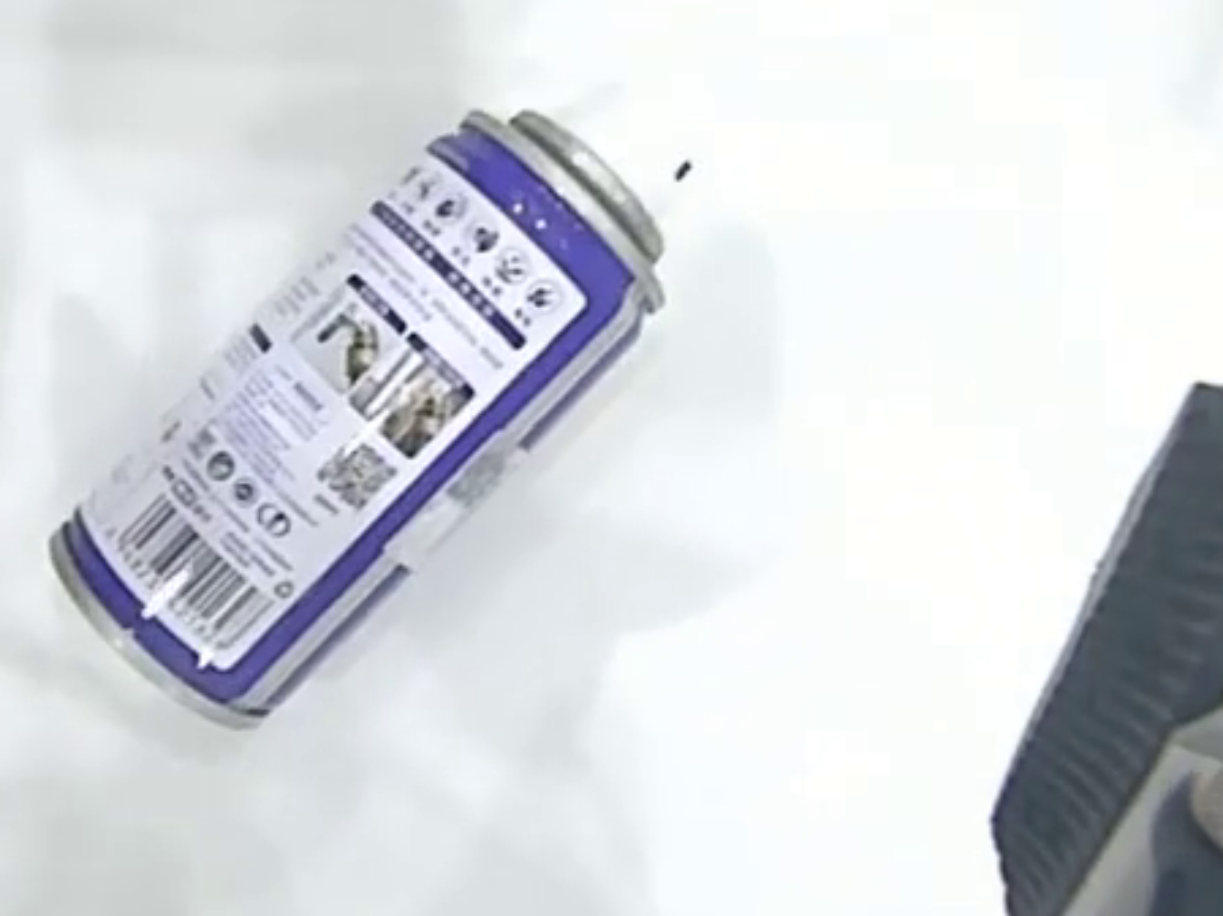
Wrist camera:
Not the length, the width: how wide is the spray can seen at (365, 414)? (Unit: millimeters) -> 41mm
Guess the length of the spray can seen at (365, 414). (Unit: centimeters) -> 9.7cm
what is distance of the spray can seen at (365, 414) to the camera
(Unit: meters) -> 0.186m
